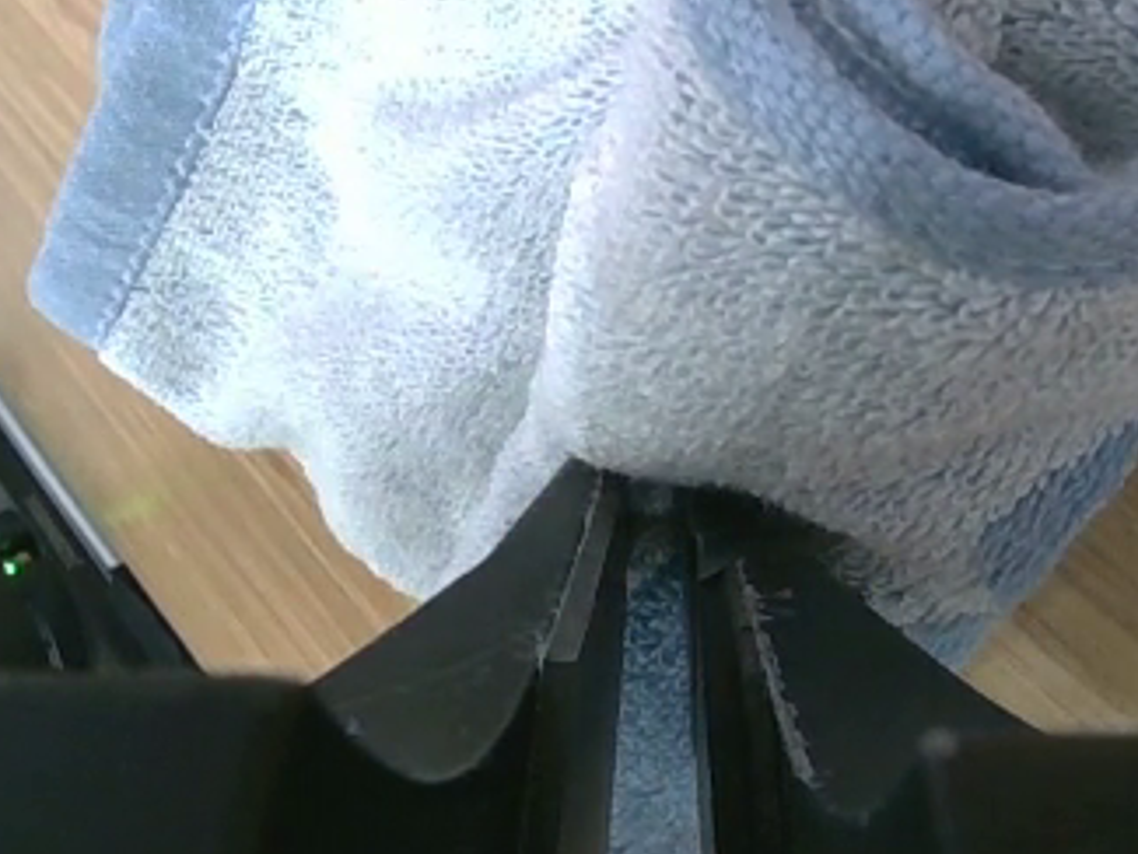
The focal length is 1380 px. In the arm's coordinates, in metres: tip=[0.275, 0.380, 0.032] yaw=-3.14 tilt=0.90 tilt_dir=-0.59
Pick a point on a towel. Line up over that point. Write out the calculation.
Towel: at (656, 61)
Spot straight below the gripper: (783, 424)
Gap right in the picture ≈ 0.021 m, ignoring height (the point only appears left of the landing spot because of the viewpoint)
Gap up in the picture ≈ 0.054 m
Picture right, in the arm's axes = (cos(yaw), sin(yaw)) = (cos(-3.14), sin(-3.14)) = (-1.000, -0.002)
Picture up, in the arm's axes = (-sin(yaw), cos(yaw)) = (0.002, -1.000)
Move = gap right · picture right + gap up · picture up = 0.021 · (-1.000, -0.002) + 0.054 · (0.002, -1.000) = (-0.021, -0.054) m
New position = tip + move = (0.275, 0.380) + (-0.021, -0.054) = (0.254, 0.326) m
Distance to move = √((-0.021)² + (-0.054)²) = 0.058 m
Lined up already (within 0.02 m)? 0.058 ≥ 0.02, so no
